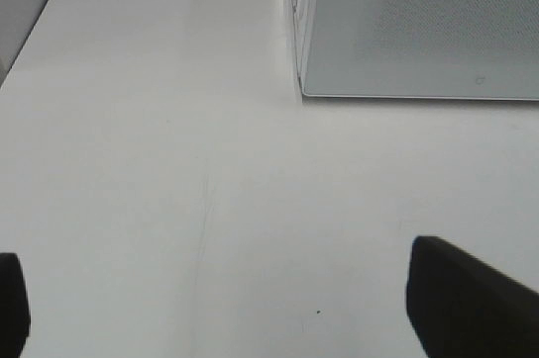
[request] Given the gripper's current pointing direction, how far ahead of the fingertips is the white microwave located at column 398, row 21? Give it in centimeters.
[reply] 36.4cm
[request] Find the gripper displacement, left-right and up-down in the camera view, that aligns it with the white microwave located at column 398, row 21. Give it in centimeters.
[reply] 16.9cm right and 3.2cm up
